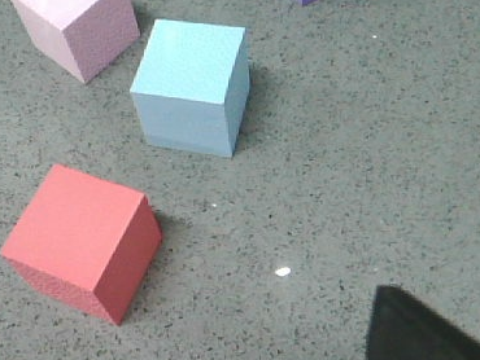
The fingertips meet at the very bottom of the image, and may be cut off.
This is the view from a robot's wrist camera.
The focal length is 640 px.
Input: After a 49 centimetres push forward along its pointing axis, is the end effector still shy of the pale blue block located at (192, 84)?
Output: no
